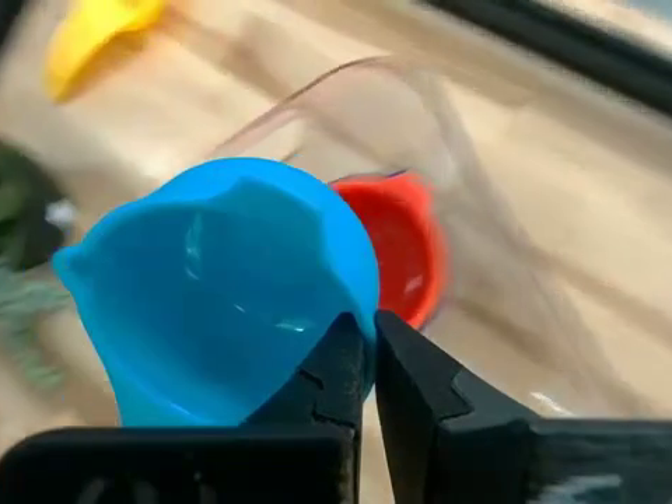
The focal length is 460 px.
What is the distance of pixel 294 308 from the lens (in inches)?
4.83

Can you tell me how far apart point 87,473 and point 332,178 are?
0.26 meters

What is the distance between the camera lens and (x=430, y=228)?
0.20 m

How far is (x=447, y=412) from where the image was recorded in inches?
2.42

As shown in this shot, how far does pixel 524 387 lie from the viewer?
0.25 meters

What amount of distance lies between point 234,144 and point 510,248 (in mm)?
185

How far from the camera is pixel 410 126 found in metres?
0.27

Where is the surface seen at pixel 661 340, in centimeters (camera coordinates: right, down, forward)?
(16.4, 4.5, 23.1)

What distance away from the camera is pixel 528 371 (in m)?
0.25

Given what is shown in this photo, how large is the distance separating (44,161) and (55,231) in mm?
70

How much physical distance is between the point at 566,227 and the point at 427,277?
99 mm

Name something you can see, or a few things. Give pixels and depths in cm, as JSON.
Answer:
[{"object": "red cup", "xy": [398, 241], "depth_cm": 20.7}, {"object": "light blue measuring cup", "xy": [219, 280], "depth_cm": 12.5}]

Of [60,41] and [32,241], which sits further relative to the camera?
[60,41]

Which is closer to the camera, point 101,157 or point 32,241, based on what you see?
point 32,241

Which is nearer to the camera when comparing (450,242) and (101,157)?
(450,242)

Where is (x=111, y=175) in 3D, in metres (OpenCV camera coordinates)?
(-0.164, -0.056, 0.327)

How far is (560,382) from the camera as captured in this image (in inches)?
9.53

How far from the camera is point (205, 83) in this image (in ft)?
1.02
